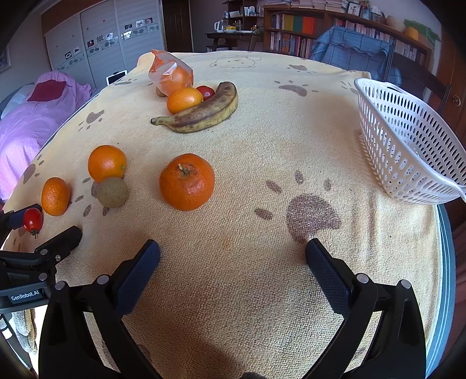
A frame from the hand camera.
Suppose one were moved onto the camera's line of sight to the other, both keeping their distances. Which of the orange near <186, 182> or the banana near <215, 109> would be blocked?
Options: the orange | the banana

the banana

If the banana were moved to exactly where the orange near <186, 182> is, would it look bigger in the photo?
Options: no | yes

yes

